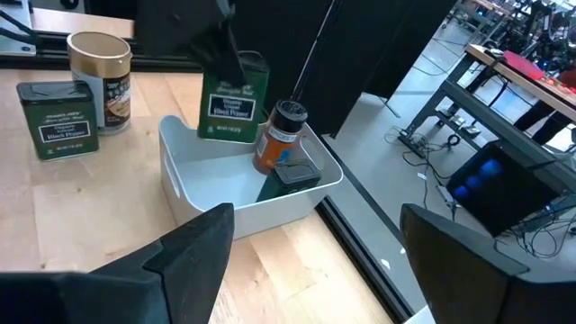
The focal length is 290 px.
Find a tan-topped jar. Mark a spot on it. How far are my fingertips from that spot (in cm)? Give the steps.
Where the fingertips would meet: pixel (318, 213), depth ≈ 10.9 cm
Tan-topped jar: pixel (101, 67), depth ≈ 30.8 cm
Forward = object depth − fingertip depth = 30.8 − 10.9 = 19.9 cm
Right of the fingertips ≈ -21.3 cm
Down from the fingertips ≈ -12.1 cm
Total distance = √(forward² + right² + down²) = √(19.9² + (-21.3)² + (-12.1)²) = 31.6 cm
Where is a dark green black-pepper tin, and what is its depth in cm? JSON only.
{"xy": [232, 103], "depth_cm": 27.7}
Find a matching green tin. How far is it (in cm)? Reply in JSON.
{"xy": [59, 117], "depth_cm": 29.5}
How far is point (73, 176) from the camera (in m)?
0.318
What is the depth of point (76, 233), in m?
0.279
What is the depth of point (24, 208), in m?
0.278
